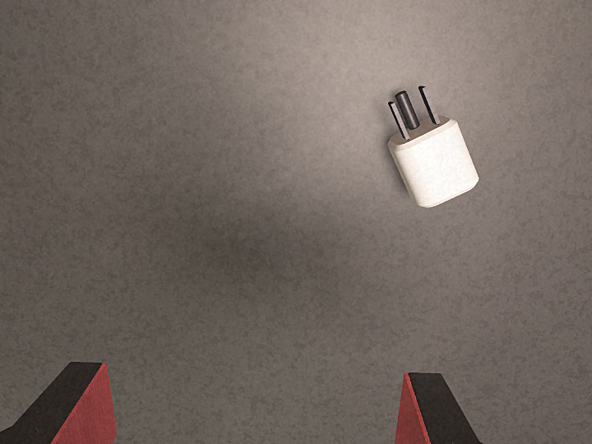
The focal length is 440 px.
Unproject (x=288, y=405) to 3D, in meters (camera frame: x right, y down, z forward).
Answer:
(-0.004, 0.100, 0.242)

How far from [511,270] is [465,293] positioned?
24mm

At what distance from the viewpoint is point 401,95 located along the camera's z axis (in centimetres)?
17.9

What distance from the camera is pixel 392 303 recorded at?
22.1 centimetres

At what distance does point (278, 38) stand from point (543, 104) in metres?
0.115

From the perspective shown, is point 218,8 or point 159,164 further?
point 159,164

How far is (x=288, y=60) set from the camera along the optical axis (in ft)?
0.603

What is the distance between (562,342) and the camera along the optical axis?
0.744 feet

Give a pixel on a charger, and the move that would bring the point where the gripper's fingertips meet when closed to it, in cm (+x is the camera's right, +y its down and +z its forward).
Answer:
(430, 154), offset (6.2, -7.3, 5.4)

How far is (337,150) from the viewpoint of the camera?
7.71 inches

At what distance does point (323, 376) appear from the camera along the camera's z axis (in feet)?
0.773

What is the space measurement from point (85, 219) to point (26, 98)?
5.7cm

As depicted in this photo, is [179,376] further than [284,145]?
Yes

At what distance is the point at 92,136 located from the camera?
7.68 inches

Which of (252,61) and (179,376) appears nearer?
(252,61)

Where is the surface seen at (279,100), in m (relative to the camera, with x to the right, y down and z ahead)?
(-0.007, -0.052, 0.189)

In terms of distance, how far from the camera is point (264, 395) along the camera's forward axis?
0.788ft

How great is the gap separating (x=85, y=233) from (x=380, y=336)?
6.04 inches
